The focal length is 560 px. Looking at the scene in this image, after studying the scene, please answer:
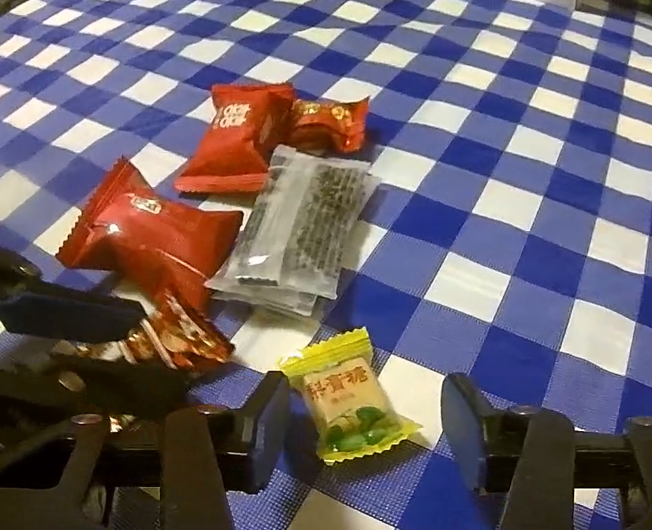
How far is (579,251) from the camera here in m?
0.23

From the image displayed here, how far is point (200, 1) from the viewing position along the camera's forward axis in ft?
1.36

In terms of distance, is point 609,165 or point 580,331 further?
point 609,165

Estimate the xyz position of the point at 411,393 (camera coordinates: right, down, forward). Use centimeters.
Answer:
(2.8, 4.3, 18.5)

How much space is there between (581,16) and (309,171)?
0.33 m

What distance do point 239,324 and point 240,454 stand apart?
112 millimetres

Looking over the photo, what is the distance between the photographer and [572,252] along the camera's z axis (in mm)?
228

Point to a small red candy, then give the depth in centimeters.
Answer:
(330, 121), 27.2 centimeters

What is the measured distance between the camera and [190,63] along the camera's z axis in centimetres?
34.3

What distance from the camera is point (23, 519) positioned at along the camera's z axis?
57 mm

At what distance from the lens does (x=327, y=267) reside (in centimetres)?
20.4

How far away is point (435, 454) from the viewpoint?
16.9 cm

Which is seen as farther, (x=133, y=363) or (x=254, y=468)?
(x=133, y=363)

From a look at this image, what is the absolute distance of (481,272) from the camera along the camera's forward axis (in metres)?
0.22

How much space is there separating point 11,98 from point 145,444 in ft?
1.06

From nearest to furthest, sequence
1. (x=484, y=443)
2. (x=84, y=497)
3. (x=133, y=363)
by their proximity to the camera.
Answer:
1. (x=84, y=497)
2. (x=484, y=443)
3. (x=133, y=363)

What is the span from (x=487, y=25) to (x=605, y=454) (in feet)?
1.26

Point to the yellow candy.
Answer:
(348, 403)

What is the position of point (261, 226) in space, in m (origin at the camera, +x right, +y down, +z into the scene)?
(-0.025, -0.014, 0.214)
